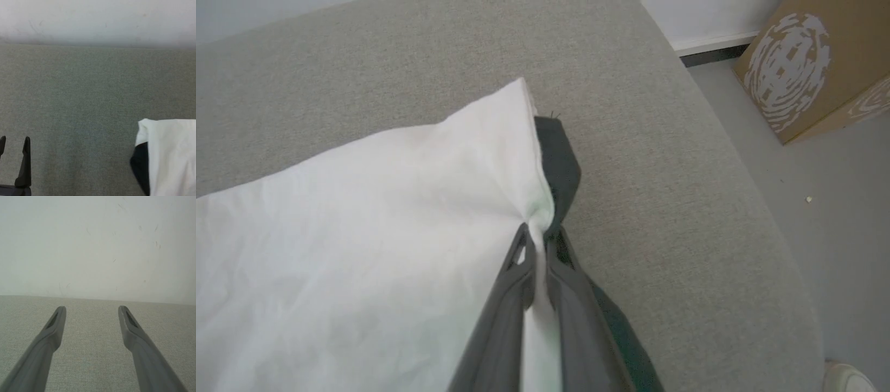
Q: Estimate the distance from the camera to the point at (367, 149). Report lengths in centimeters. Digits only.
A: 16.6
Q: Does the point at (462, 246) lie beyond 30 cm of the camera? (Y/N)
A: N
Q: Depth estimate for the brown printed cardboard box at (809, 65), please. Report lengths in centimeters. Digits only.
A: 51.0
